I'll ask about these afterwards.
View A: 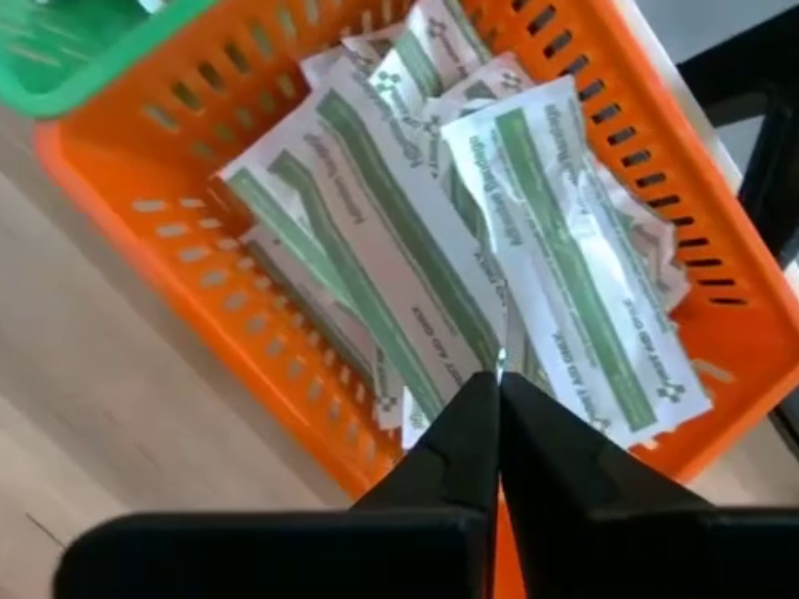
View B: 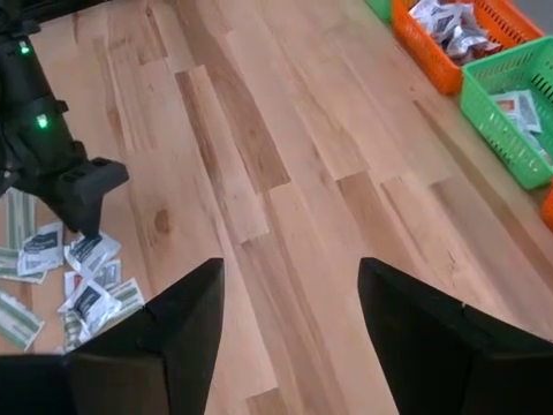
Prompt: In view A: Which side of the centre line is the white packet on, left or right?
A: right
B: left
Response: A

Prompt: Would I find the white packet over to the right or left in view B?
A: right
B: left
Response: B

